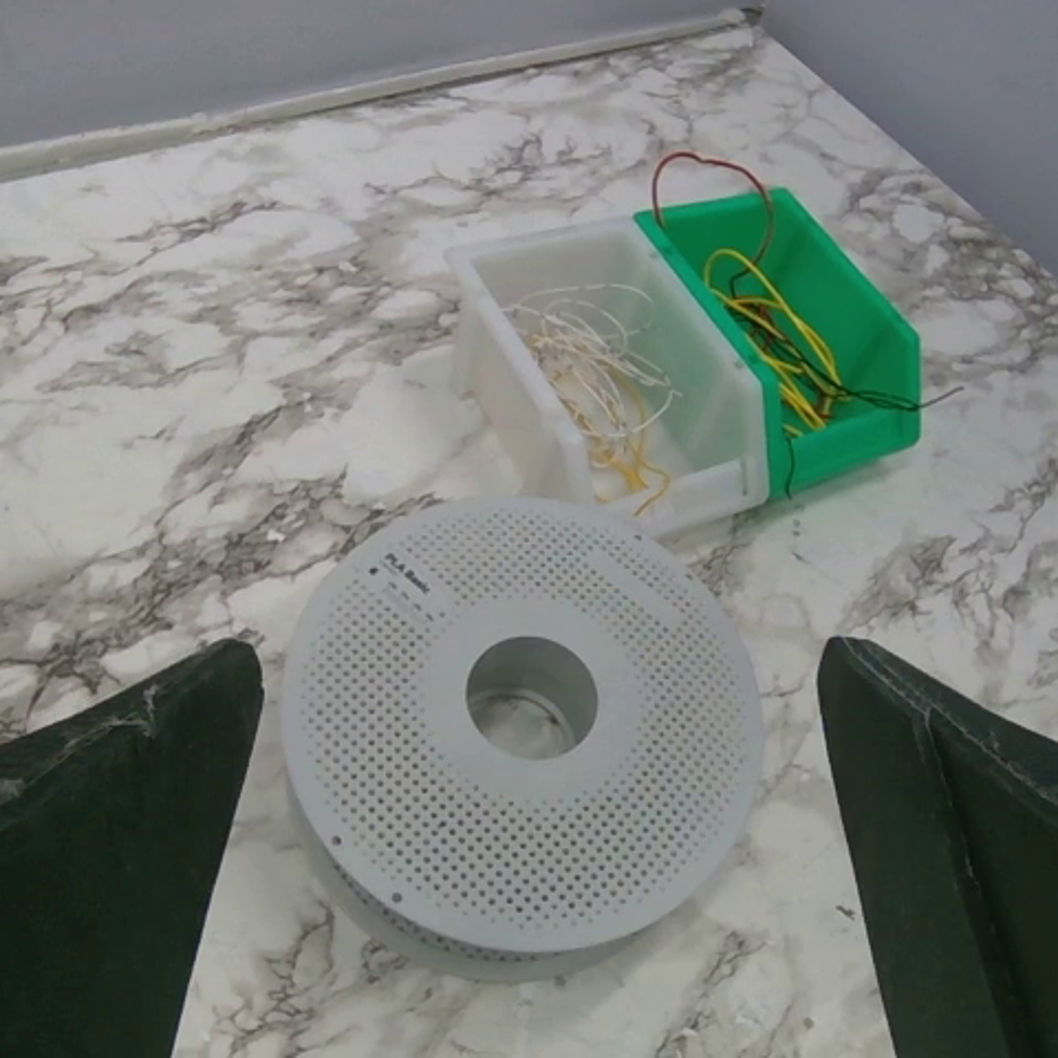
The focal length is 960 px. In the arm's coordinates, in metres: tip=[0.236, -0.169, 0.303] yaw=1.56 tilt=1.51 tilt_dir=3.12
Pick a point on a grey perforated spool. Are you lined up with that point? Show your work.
Grey perforated spool: pixel (508, 860)
Spot straight below the gripper: (413, 1012)
Error right in the image: about 0.026 m
Error up in the image: about 0.040 m
Image right, in the arm's axes = (cos(yaw), sin(yaw)) = (cos(1.56), sin(1.56)) = (0.011, 1.000)
Image up, in the arm's axes = (-sin(yaw), cos(yaw)) = (-1.000, 0.011)
Move = error right * image right + error up * image up = 0.026 * (0.011, 1.000) + 0.040 * (-1.000, 0.011) = (-0.040, 0.026) m
Goal = tip + move = (0.236, -0.169) + (-0.040, 0.026) = (0.196, -0.143) m
Distance to move = sqrt((-0.040)^2 + 0.026^2) = 0.048 m
Lined up (within 0.02 m)? 0.048 >= 0.02, so no
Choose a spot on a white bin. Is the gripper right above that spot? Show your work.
White bin: pixel (708, 430)
Spot straight below the gripper: (413, 1012)
Error right in the image: about 0.128 m
Error up in the image: about 0.288 m
Image right, in the arm's axes = (cos(yaw), sin(yaw)) = (cos(1.56), sin(1.56)) = (0.011, 1.000)
Image up, in the arm's axes = (-sin(yaw), cos(yaw)) = (-1.000, 0.011)
Move = error right * image right + error up * image up = 0.128 * (0.011, 1.000) + 0.288 * (-1.000, 0.011) = (-0.287, 0.131) m
Goal = tip + move = (0.236, -0.169) + (-0.287, 0.131) = (-0.051, -0.038) m
Distance to move = sqrt((-0.287)^2 + 0.131^2) = 0.315 m
Lined up (within 0.02 m)? 0.315 >= 0.02, so no
